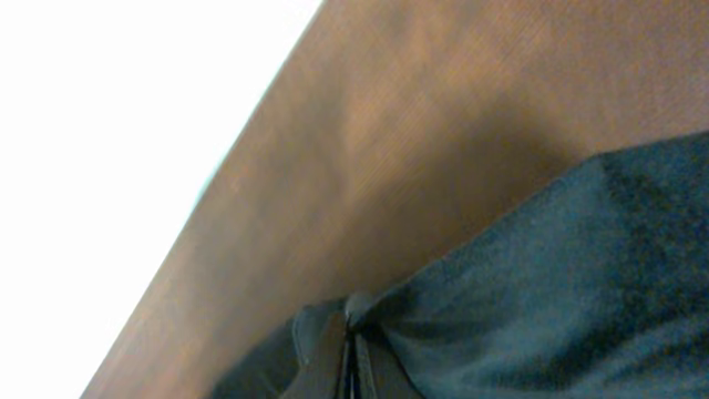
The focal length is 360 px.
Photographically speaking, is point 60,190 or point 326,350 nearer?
point 326,350

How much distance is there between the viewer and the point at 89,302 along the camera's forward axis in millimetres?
372

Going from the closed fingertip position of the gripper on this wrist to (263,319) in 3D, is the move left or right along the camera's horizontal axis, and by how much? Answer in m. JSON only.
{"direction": "left", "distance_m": 0.066}

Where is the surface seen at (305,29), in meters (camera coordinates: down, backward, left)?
(-0.126, -0.267, 0.034)

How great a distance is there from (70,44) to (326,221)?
179mm

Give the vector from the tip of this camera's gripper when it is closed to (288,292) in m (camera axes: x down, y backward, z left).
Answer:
(0.032, -0.161, 0.044)

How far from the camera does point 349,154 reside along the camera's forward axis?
23.3cm

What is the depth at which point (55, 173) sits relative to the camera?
0.821 ft

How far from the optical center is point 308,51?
0.262 meters

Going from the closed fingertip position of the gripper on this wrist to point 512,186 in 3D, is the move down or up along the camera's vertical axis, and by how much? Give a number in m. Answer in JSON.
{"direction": "up", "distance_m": 0.040}

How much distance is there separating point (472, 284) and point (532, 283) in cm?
2.7

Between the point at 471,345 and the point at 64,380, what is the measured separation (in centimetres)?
54.1

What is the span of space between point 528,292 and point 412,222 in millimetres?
68

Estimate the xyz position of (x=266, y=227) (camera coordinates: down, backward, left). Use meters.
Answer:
(0.023, -0.274, 0.065)

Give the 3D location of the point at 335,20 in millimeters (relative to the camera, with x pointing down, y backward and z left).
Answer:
(-124, -249, 11)

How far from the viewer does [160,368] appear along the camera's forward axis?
0.354 m

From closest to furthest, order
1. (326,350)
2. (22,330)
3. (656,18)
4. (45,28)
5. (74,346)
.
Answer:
1. (326,350)
2. (656,18)
3. (45,28)
4. (22,330)
5. (74,346)

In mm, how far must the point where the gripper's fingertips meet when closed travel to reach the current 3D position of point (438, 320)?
105

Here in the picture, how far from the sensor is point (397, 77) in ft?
0.712

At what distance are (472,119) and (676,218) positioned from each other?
9.4cm

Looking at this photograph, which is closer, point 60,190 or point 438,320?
point 438,320

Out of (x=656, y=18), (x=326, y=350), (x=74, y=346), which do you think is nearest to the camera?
(x=326, y=350)

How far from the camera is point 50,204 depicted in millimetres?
266

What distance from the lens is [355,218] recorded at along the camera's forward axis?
228 mm

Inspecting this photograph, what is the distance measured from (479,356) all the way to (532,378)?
0.024m

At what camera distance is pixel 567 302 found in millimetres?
153

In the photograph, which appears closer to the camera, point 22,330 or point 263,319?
point 263,319
